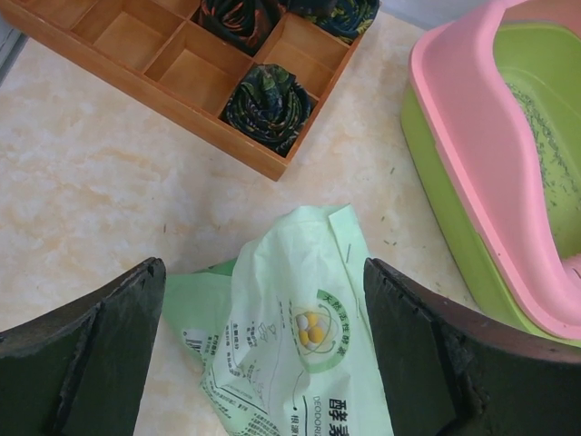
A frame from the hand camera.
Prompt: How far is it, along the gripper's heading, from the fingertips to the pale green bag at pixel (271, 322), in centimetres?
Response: Estimated 3.3 cm.

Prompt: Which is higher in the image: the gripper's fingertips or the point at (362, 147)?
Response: The point at (362, 147) is higher in the image.

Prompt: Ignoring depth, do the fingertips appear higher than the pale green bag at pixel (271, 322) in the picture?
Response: Yes.

